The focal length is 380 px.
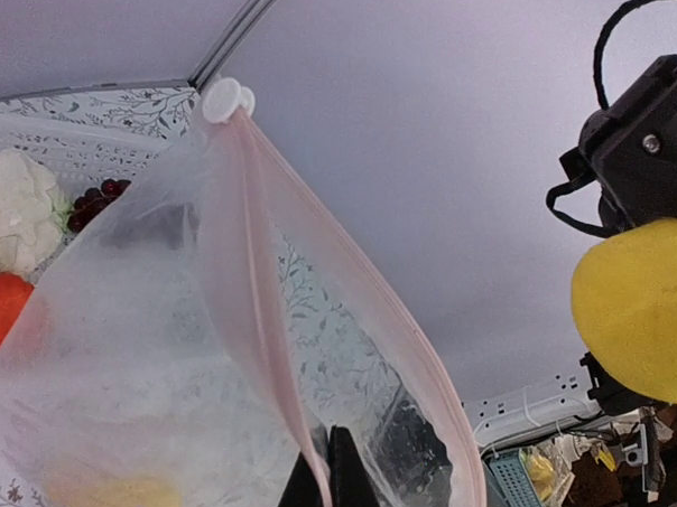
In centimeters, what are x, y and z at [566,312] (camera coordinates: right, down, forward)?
(40.1, 10.5, 58.7)

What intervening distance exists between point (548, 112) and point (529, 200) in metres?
0.144

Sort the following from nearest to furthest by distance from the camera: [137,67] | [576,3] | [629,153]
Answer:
[629,153]
[576,3]
[137,67]

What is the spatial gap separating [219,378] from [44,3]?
518mm

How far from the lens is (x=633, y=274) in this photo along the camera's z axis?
3.75 inches

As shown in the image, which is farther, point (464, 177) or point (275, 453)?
point (464, 177)

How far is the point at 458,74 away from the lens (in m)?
0.535

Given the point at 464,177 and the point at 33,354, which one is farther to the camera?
the point at 464,177

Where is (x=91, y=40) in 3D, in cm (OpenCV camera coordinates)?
(-35.5, -30.8, 41.2)

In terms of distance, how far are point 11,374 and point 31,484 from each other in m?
0.103

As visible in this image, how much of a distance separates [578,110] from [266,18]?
573 millimetres

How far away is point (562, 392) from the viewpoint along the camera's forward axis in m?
0.411

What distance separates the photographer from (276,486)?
40.3 centimetres

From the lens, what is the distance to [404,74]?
569 millimetres

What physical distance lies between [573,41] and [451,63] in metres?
0.200

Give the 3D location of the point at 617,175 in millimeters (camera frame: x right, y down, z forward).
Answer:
(94, -26, 104)

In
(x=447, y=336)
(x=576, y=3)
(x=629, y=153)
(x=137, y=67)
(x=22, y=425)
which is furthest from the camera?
(x=447, y=336)

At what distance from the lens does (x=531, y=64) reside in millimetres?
481

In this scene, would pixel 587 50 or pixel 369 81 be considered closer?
pixel 587 50

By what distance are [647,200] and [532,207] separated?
20.05 inches

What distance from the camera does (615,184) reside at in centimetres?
10.6

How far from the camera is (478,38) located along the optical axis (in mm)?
501

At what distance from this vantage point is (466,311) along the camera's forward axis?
2.185ft
